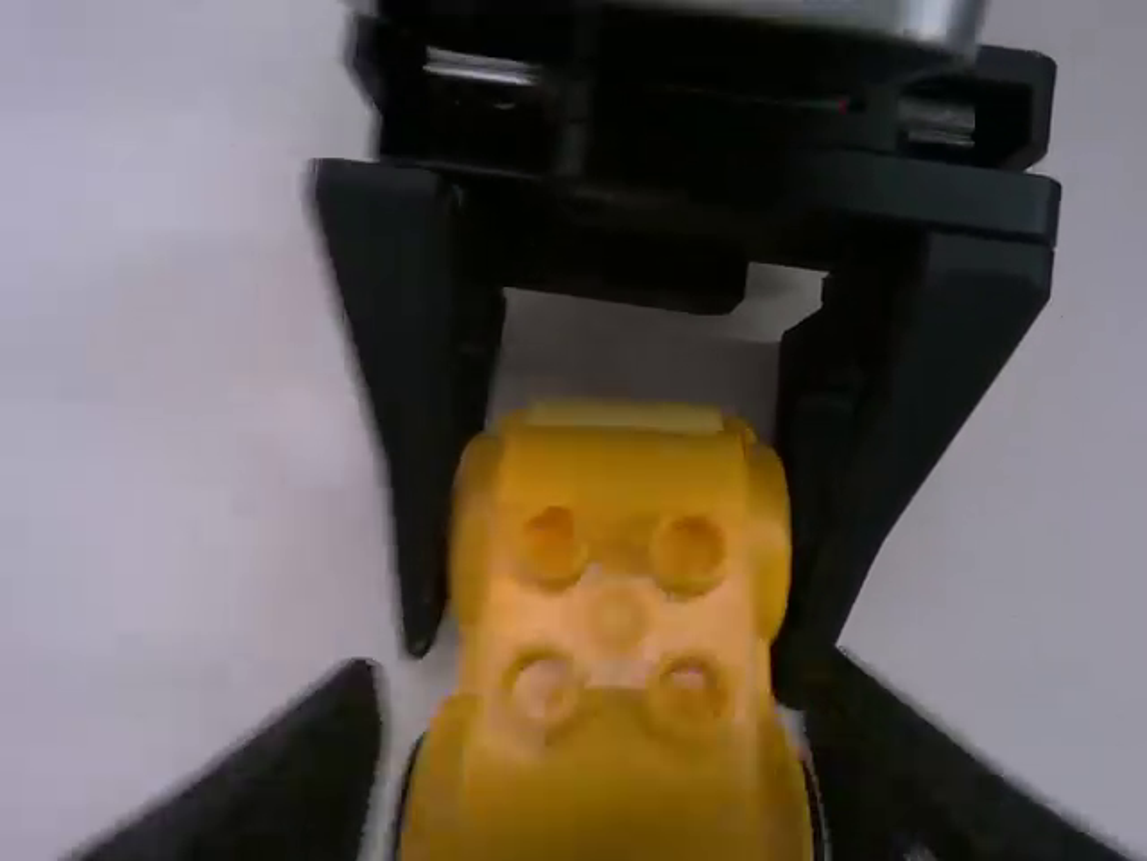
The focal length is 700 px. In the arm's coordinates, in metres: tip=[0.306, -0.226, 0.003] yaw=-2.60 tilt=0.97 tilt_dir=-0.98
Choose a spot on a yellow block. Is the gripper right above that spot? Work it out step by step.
Yellow block: at (606, 730)
Where the gripper would land: (592, 691)
Error right in the image ≈ 0.002 m
Error up in the image ≈ -0.006 m
Image right, in the arm's axes = (cos(yaw), sin(yaw)) = (cos(-2.60), sin(-2.60)) = (-0.857, -0.516)
Image up, in the arm's axes = (-sin(yaw), cos(yaw)) = (0.516, -0.857)
Move = error right × image right + error up × image up = 0.002 × (-0.857, -0.516) + (-0.006) × (0.516, -0.857) = (-0.005, 0.004) m
Target = tip + move = (0.306, -0.226) + (-0.005, 0.004) = (0.301, -0.222) m
Length of the move = √((-0.005)² + 0.004²) = 0.006 m
Lined up (within 0.02 m)? 0.006 < 0.02, so yes
